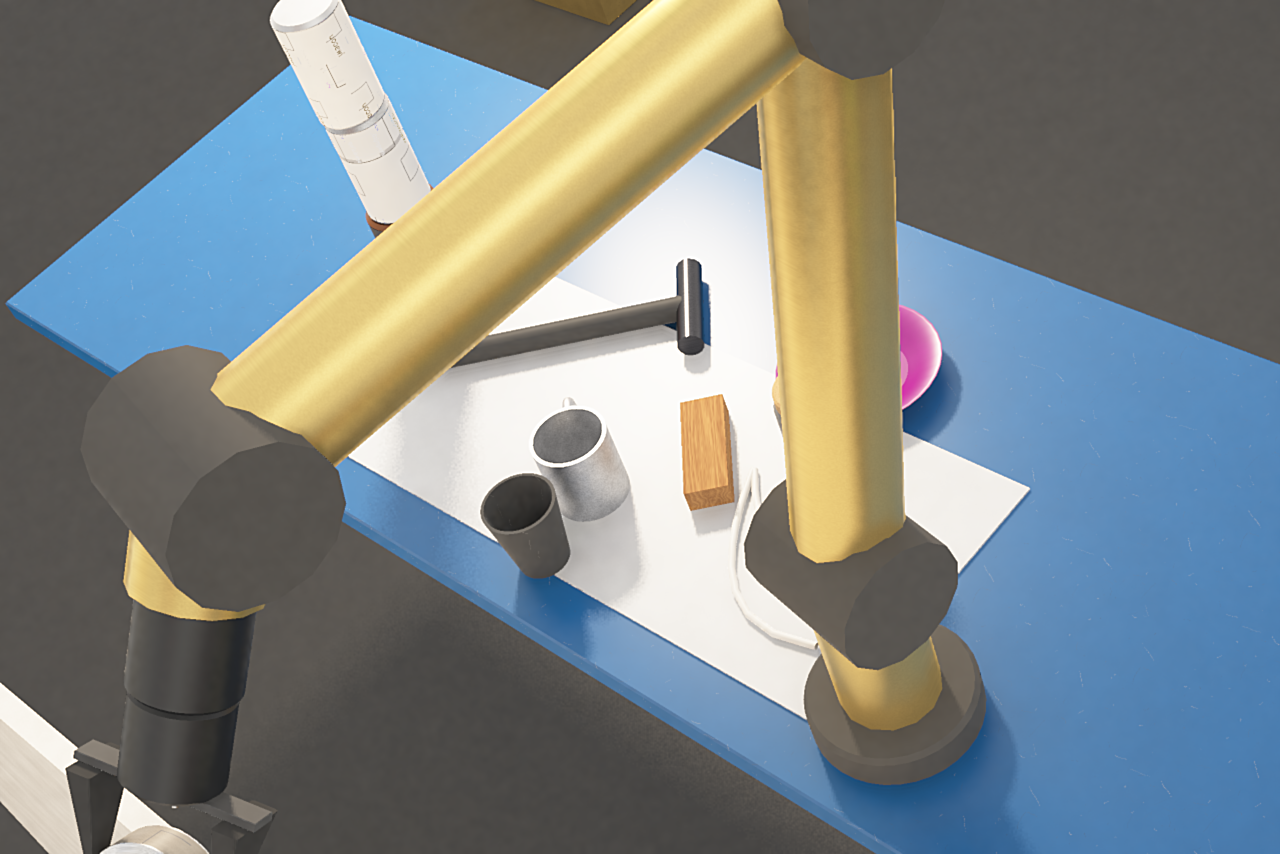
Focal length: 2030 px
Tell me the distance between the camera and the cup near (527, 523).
about 184 cm
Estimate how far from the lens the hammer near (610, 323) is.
about 199 cm
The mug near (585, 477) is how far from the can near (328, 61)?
about 44 cm
